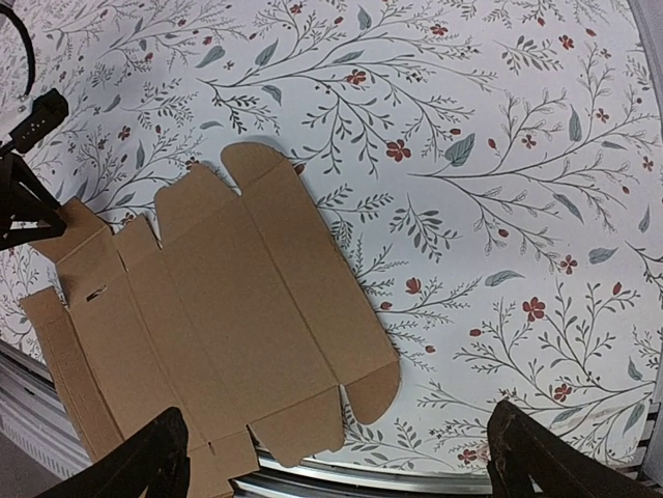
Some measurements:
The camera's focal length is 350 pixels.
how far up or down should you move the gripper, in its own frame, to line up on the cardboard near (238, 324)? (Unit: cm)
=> 8.5 cm down
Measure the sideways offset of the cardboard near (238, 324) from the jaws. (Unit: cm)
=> 7.7 cm left
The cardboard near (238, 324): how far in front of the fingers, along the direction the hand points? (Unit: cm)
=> 16.2 cm
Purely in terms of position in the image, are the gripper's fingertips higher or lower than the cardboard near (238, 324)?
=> lower
